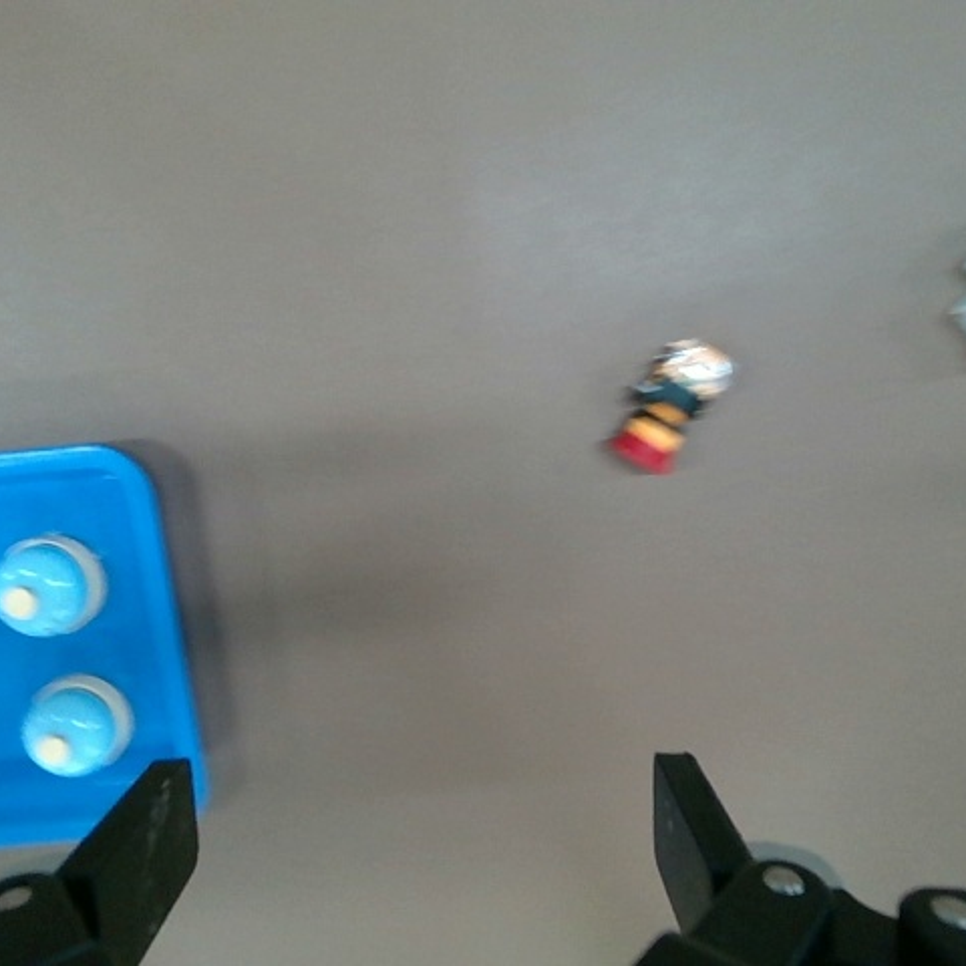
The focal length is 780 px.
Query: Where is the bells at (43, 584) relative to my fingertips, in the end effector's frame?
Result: left by 251 mm; down by 36 mm; forward by 310 mm
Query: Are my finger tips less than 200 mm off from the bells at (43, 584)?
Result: no
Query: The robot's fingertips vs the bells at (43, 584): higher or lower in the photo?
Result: lower
